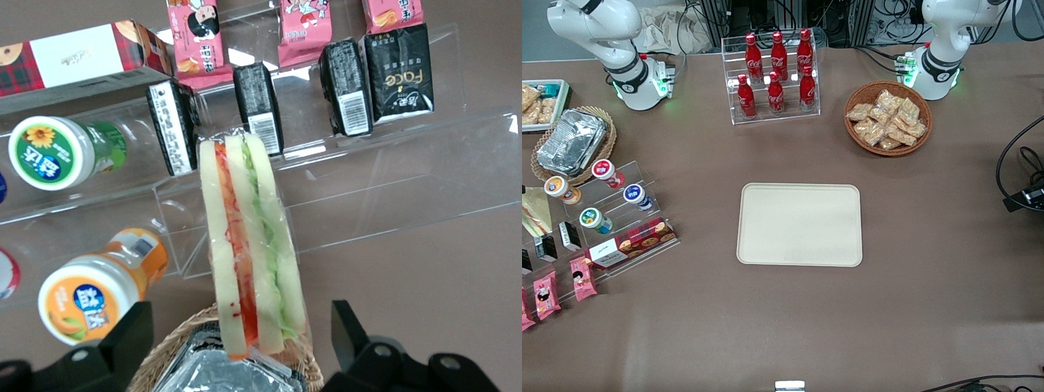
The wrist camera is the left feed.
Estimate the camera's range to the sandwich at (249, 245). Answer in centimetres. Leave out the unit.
18.8
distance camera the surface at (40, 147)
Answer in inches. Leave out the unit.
8.9
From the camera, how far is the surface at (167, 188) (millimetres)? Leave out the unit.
258
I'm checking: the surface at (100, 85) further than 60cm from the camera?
no
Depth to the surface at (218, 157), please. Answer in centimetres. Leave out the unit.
22.5
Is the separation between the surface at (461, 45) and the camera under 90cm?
yes
